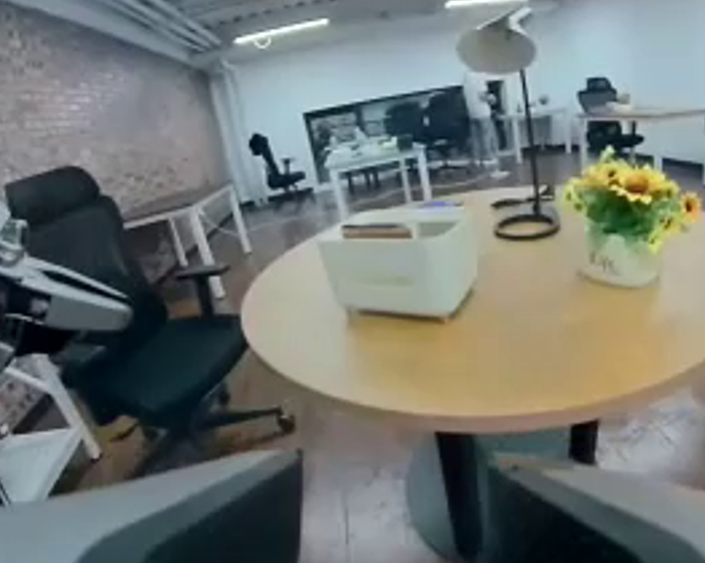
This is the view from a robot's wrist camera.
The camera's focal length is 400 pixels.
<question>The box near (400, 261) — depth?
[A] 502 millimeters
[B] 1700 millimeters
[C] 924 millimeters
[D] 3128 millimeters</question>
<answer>[A] 502 millimeters</answer>
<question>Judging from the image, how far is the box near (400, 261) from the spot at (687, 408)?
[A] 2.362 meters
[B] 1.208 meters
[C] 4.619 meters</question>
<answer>[B] 1.208 meters</answer>
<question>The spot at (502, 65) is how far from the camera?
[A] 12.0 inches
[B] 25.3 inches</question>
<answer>[B] 25.3 inches</answer>
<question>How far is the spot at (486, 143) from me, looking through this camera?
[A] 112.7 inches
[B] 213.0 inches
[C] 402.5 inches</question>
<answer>[B] 213.0 inches</answer>
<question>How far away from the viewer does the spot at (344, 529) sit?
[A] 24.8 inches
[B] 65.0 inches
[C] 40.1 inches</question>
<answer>[C] 40.1 inches</answer>
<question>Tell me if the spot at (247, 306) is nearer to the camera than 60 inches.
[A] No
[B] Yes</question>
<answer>[B] Yes</answer>
